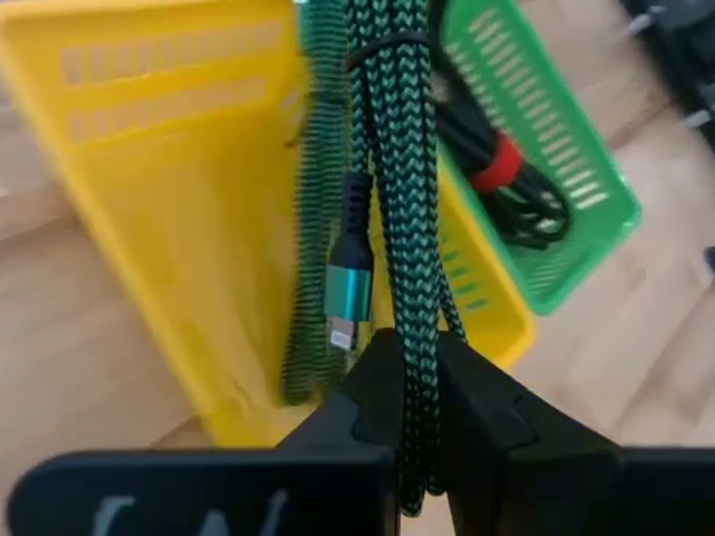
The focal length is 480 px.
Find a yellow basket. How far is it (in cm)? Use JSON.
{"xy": [157, 84], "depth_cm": 16.2}
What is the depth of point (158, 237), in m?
0.171
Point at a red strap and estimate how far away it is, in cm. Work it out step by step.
Location: (498, 176)
Endpoints: (485, 193), (513, 143)
Span in pixels = √((513 - 485)² + (193 - 143)²) = 57 px
Physical span ≈ 2.6 cm
Depth = focal length × physical span / span in pixels = 480 × 2.6 / 57 = 21.9 cm
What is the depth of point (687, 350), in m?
0.334
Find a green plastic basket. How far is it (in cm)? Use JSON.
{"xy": [492, 42], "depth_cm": 25.3}
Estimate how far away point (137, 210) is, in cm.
17.0
